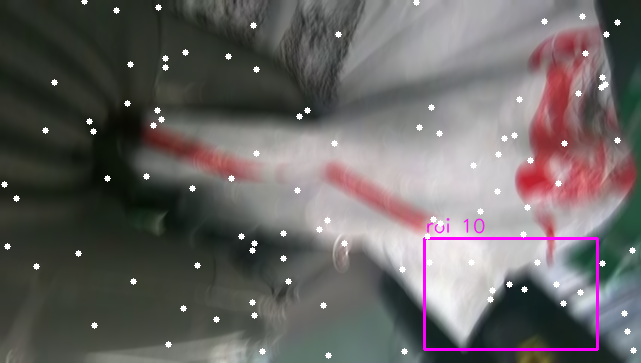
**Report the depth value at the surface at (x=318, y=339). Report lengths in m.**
0.410

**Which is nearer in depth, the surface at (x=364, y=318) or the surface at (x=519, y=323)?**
surface at (x=519, y=323)

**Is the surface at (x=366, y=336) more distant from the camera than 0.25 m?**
yes

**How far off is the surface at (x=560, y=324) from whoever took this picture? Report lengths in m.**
0.292

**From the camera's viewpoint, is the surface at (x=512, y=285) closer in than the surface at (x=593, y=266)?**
yes

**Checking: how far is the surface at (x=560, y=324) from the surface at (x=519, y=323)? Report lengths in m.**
0.034

